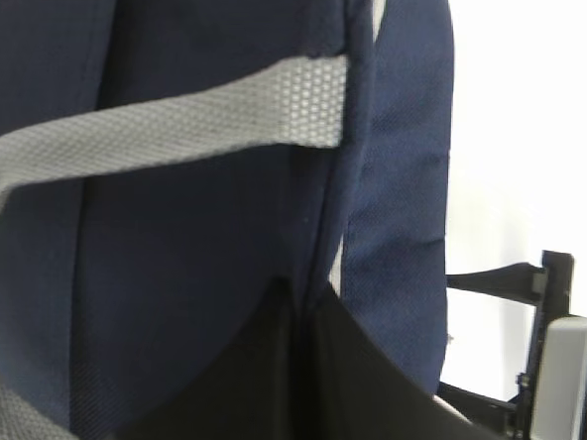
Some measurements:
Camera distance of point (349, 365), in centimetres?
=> About 8.0 centimeters.
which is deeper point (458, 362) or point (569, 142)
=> Point (569, 142).
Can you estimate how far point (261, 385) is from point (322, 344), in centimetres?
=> About 1.8 centimeters.
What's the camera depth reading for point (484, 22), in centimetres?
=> About 47.5 centimeters.
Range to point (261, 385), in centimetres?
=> About 7.3 centimeters.
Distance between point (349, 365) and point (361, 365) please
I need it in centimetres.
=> About 0.2 centimeters.
